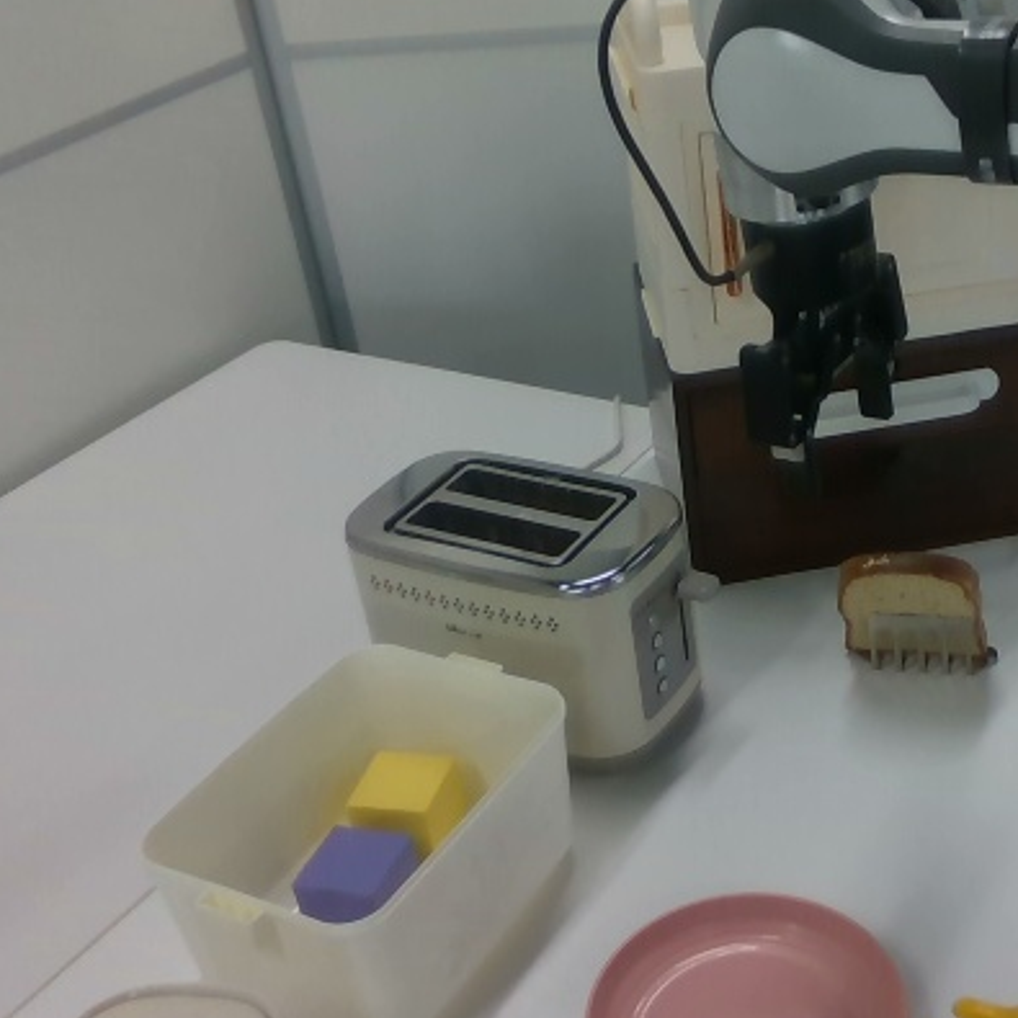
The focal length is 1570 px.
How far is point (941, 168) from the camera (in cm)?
68.3
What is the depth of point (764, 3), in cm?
68.8
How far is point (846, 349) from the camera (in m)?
0.93
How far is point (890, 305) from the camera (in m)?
0.97
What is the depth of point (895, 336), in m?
0.98
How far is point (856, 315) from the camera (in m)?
0.92
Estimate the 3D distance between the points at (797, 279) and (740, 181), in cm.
6.3
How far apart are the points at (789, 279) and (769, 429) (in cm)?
8.6
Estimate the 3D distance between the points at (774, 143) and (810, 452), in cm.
25.2
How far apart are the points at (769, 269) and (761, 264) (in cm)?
0.6
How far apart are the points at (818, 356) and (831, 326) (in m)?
0.02
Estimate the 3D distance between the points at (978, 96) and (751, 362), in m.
0.26
